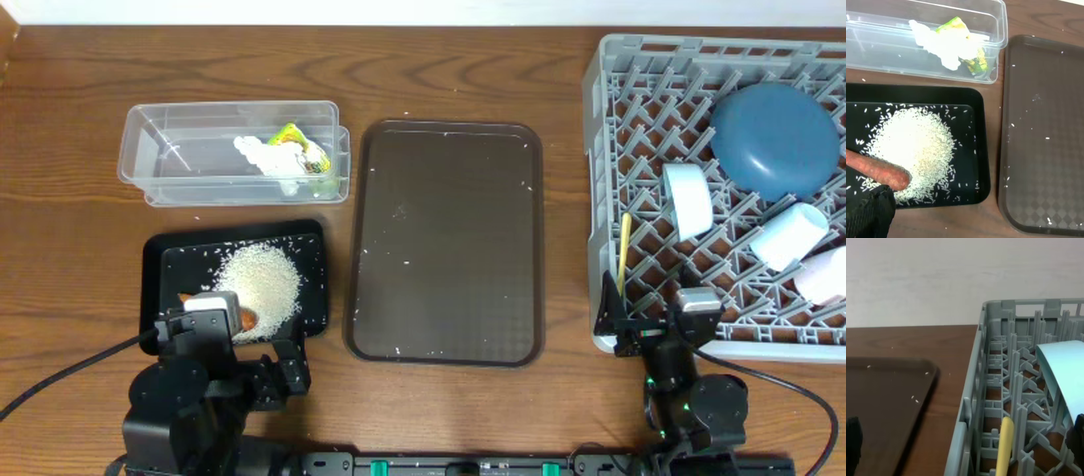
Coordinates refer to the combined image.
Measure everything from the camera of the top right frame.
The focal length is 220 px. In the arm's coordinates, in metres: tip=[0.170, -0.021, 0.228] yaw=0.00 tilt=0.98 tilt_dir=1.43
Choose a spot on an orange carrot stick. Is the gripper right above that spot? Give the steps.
Orange carrot stick: pixel (870, 164)
Spot straight below the gripper: (954, 224)
Gap right in the picture ≈ -0.122 m
Gap up in the picture ≈ 0.070 m
Picture right, in the arm's axes = (cos(yaw), sin(yaw)) = (cos(0.00), sin(0.00)) = (1.000, 0.000)
Picture up, in the arm's axes = (-sin(yaw), cos(yaw)) = (0.000, 1.000)
Move = gap right * picture right + gap up * picture up = -0.122 * (1.000, 0.000) + 0.070 * (0.000, 1.000) = (-0.122, 0.070) m
Target = tip + move = (0.170, -0.021) + (-0.122, 0.070) = (0.048, 0.049) m
Length of the move = sqrt((-0.122)^2 + 0.070^2) = 0.141 m
Lined up (within 0.02 m)? 0.141 >= 0.02, so no
